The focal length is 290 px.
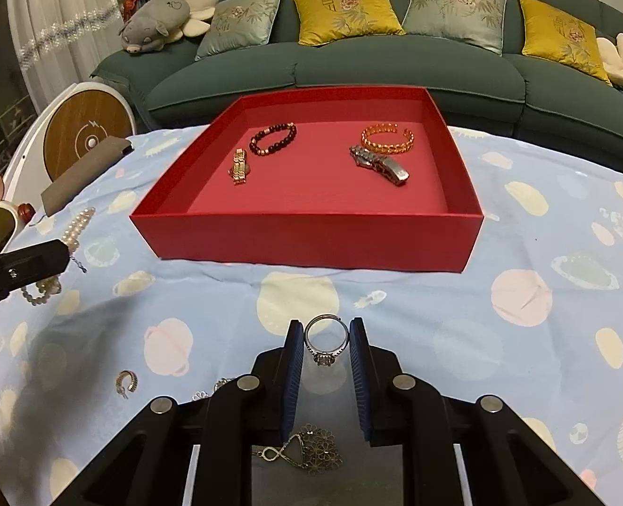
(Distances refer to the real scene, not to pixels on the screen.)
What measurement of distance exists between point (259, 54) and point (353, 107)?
81.1 centimetres

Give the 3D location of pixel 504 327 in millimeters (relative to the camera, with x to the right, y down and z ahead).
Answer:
(114, 44, 141)

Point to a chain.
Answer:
(310, 453)

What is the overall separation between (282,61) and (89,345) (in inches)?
36.80

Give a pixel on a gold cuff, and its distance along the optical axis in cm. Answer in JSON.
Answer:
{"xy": [388, 139], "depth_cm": 29.4}

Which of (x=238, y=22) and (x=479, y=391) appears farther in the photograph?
(x=238, y=22)

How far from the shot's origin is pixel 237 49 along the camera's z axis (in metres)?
1.018

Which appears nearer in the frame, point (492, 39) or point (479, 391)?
point (479, 391)

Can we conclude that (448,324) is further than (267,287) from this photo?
No

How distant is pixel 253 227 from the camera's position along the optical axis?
0.171 meters

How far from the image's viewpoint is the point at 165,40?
0.931 meters

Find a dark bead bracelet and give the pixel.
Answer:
(273, 138)

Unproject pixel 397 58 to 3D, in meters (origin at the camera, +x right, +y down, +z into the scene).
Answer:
(0.243, -0.562, 0.673)

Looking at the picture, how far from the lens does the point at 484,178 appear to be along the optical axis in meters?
0.230

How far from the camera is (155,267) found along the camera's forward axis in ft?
0.718

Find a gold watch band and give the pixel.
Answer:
(239, 167)

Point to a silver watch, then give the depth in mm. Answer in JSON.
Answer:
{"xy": [379, 165], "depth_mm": 248}

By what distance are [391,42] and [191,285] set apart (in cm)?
97.9

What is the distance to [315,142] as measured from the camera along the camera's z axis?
30.9 centimetres

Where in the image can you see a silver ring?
(323, 360)

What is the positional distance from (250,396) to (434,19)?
1.264m

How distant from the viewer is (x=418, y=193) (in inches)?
8.95

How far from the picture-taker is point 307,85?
773mm
